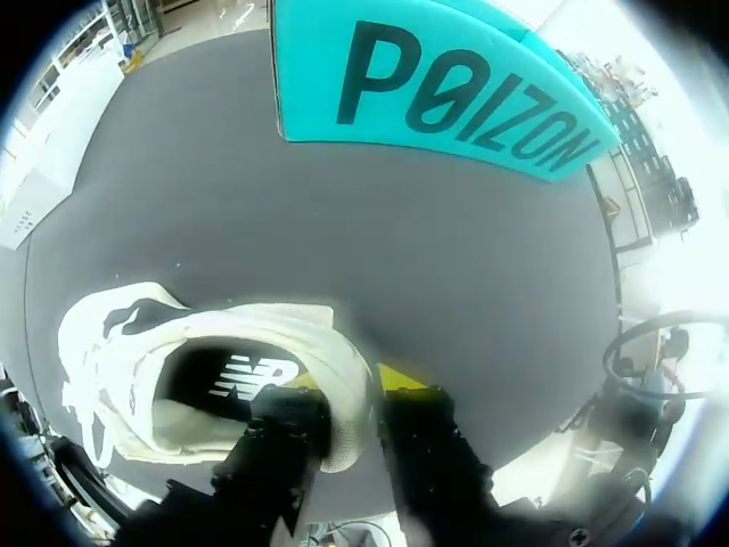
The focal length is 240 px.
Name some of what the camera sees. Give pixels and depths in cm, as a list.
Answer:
- teal box [433, 92]: 14.3 cm
- sneaker [229, 365]: 13.2 cm

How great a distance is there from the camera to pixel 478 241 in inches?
8.66

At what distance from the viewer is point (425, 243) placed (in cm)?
20.8

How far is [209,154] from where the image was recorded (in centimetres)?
18.3

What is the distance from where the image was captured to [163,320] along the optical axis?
157 mm

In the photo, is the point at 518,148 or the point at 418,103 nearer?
the point at 418,103

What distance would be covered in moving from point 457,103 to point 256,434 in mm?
251

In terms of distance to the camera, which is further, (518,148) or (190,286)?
(518,148)

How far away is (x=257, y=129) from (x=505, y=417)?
0.411 m

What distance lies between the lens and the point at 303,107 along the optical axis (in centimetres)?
15.7

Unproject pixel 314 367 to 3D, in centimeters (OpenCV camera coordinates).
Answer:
(-1.9, 4.2, 10.4)

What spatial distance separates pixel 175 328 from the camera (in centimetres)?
10.9

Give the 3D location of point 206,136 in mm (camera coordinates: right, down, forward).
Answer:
(-158, -148, 185)

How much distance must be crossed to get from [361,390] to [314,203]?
15.2 centimetres

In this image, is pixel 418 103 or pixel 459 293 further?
pixel 459 293

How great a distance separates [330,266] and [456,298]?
0.116 m

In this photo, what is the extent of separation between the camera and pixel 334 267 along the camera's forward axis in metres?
0.191

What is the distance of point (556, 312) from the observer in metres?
0.234
